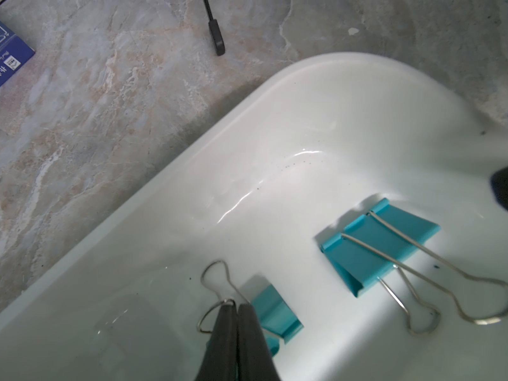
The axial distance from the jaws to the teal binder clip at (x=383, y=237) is 3 centimeters.
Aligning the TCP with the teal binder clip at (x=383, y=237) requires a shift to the right.
